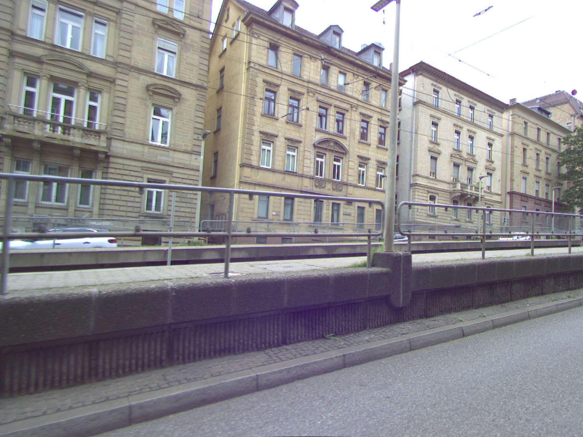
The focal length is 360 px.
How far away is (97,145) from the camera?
750 inches

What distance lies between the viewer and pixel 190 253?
37.4 feet

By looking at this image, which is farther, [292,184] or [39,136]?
[292,184]

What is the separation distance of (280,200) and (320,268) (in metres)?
21.0

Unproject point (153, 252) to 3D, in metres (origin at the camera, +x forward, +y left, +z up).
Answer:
(10.81, 4.06, -0.98)

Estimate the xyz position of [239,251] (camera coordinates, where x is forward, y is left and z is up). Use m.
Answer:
(12.20, 1.73, -1.08)

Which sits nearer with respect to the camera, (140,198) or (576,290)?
(576,290)

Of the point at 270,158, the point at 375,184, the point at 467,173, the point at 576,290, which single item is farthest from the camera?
the point at 467,173

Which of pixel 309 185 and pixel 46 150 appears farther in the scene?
pixel 309 185

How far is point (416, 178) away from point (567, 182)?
34.2 meters

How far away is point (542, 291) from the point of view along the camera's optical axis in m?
7.05

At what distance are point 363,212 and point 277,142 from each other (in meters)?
9.27

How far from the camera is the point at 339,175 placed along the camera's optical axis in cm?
2831

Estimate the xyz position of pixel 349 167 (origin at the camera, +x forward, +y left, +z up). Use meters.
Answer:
(28.62, -4.66, 3.91)

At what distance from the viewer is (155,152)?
21.2 meters

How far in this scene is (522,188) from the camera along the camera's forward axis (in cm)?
4331

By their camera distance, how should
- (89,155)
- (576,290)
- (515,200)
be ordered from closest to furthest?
(576,290), (89,155), (515,200)

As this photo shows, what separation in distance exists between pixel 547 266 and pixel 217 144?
24.9m

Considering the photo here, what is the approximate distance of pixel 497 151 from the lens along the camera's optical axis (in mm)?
40415

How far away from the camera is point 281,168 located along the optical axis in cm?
2542

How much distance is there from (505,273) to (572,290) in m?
2.42

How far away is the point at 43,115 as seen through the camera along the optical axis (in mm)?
18855

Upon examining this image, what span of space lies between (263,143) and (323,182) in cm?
542
